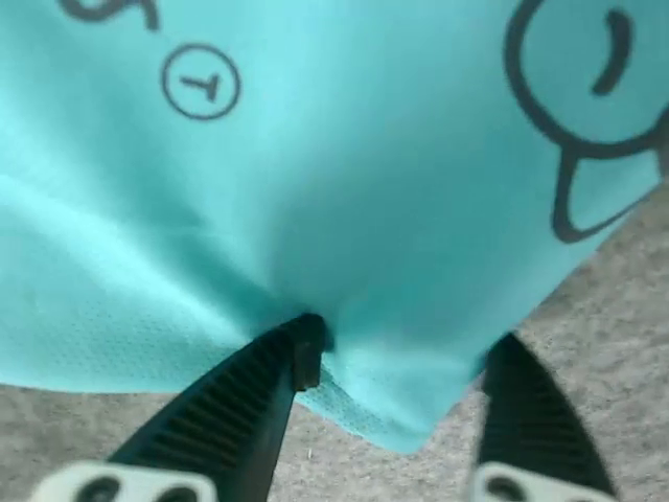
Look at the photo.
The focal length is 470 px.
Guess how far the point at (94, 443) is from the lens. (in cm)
Close to 14.9 centimeters.

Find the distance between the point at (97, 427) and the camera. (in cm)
14.1 centimeters from the camera.

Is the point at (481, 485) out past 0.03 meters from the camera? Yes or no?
yes

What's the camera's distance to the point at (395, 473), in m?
Its depth is about 0.167 meters.

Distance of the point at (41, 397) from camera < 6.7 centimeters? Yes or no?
no

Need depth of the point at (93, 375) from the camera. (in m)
The depth is 0.133 meters.

